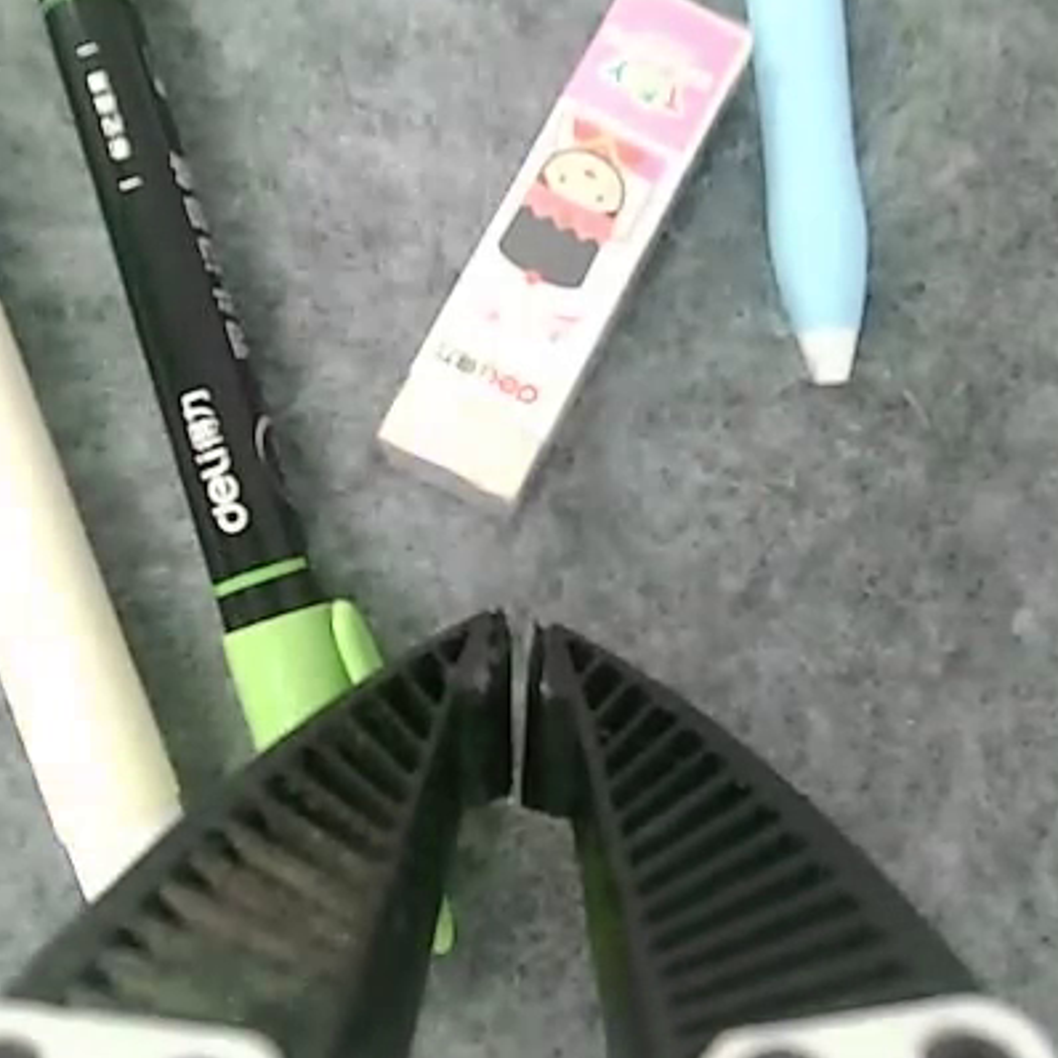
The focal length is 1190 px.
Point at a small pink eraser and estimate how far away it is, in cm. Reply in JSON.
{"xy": [522, 325], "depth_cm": 12.5}
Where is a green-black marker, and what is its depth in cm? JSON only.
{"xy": [299, 644], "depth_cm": 12.4}
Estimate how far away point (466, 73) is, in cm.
14.3
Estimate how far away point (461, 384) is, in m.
0.124
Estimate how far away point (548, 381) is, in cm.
12.5
